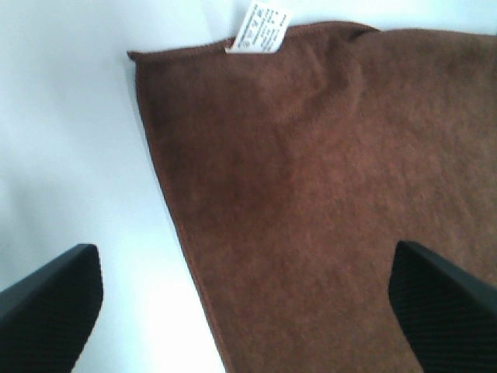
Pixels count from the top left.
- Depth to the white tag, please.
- Its depth is about 20.9 centimeters.
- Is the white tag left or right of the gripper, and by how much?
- 1.0 centimeters right, approximately.
